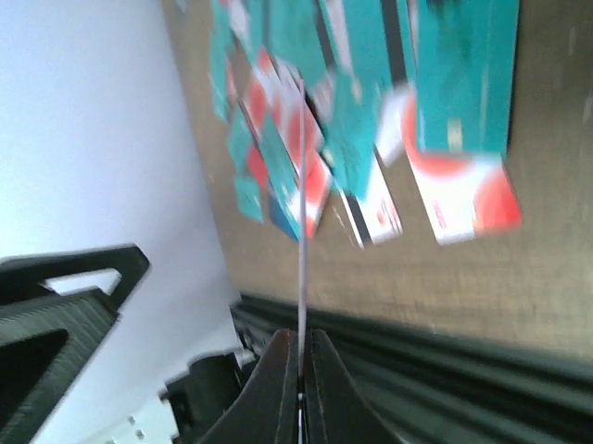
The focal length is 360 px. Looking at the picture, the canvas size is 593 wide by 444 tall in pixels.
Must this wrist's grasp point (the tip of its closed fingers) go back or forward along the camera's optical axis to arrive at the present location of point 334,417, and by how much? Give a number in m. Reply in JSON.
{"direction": "back", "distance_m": 0.040}

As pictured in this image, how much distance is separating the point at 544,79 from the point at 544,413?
0.159 metres

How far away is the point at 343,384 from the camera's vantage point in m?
0.065

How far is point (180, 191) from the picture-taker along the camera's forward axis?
720 millimetres

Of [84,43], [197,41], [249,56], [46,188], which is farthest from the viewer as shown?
[84,43]

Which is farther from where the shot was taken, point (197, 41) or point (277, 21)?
point (197, 41)

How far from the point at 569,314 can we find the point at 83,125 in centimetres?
75.0

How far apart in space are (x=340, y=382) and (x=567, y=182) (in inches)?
5.52

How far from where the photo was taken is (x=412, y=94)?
0.205m

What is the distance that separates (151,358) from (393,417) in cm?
52.0

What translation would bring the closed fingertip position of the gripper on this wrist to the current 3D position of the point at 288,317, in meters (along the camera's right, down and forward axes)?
(-0.009, 0.086, 0.358)

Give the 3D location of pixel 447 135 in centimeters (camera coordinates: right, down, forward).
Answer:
(8.1, -4.6, 19.0)

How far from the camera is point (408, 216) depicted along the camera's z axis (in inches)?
9.13

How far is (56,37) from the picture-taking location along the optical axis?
0.657 m

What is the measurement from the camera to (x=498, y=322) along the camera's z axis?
190 millimetres

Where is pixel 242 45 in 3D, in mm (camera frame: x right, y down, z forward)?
(-58, -194, 396)

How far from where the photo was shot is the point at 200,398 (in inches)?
14.71

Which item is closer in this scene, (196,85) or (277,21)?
(277,21)

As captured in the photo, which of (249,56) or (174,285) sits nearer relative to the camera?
(249,56)

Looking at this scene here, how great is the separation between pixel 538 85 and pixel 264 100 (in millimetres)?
272

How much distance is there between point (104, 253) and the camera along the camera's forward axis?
172 millimetres

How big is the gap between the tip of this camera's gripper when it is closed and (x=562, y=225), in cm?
13.0

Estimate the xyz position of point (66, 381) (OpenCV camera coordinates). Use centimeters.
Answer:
(-8.3, 5.8, 12.9)

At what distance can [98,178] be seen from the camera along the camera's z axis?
66.2 centimetres

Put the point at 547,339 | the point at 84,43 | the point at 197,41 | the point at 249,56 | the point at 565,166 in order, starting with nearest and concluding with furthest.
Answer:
the point at 565,166
the point at 547,339
the point at 249,56
the point at 197,41
the point at 84,43

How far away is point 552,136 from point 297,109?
0.686ft

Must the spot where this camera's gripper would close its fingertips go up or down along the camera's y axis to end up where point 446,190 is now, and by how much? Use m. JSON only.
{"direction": "up", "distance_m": 0.052}
